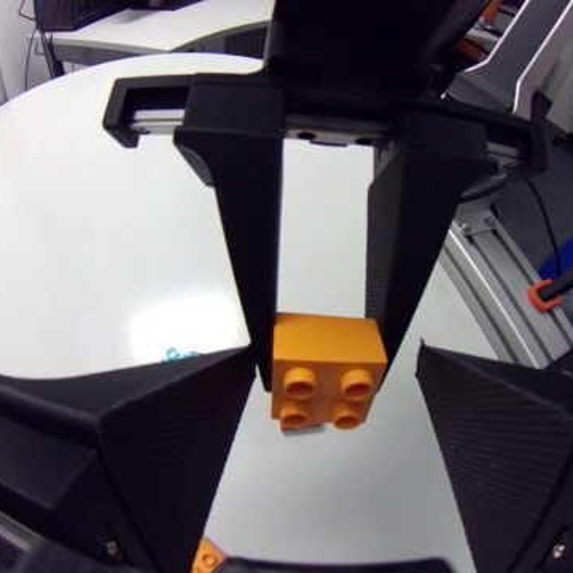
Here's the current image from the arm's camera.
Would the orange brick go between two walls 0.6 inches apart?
no
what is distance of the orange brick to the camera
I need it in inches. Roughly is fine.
~4 inches
